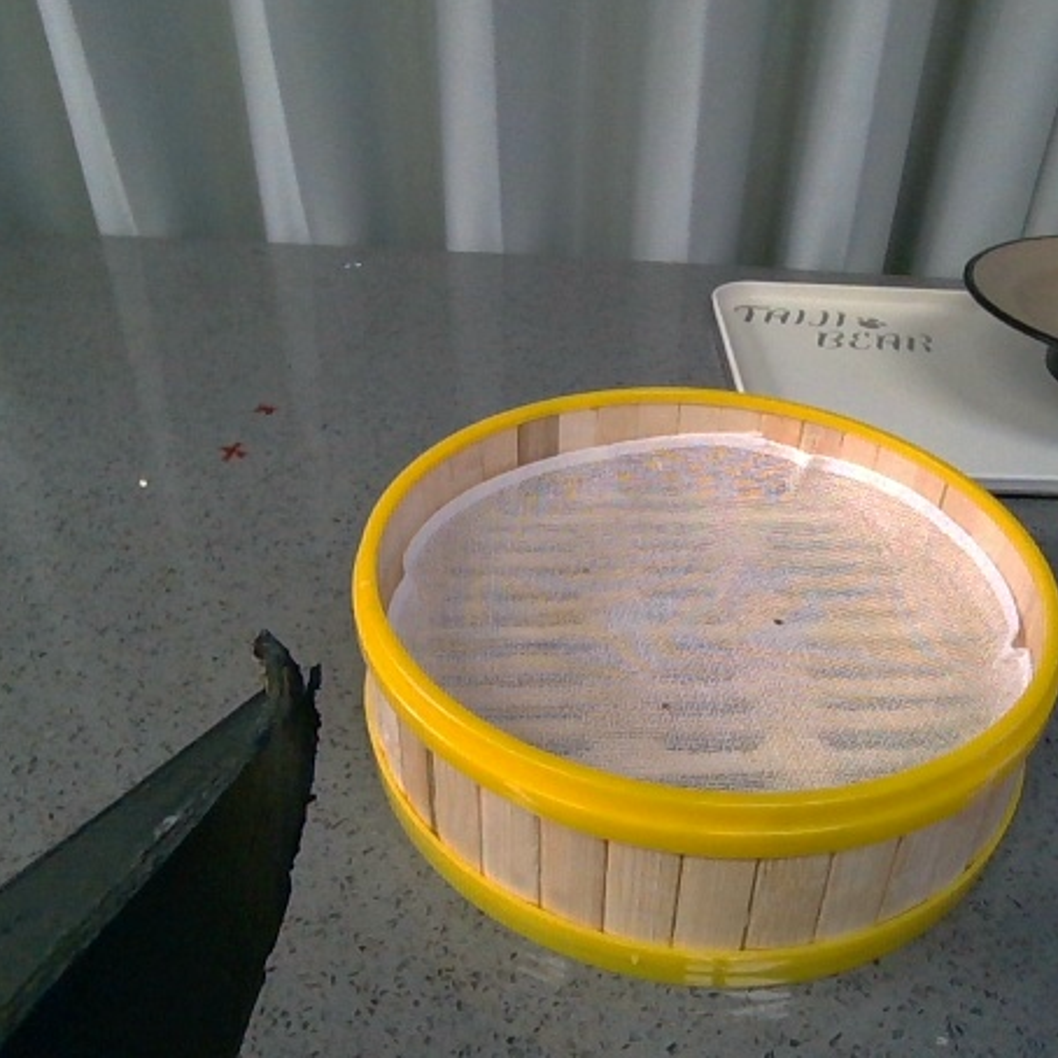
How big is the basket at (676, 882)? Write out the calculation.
Physical size ≈ 18.4 cm
Edge pixels: (356, 600), (1020, 766)
Size in pixels = sqrt((1020 - 356)^2 + (766 - 600)^2) = 684 px
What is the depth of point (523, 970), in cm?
24.3
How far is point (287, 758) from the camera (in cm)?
9.0
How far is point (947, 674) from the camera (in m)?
0.305
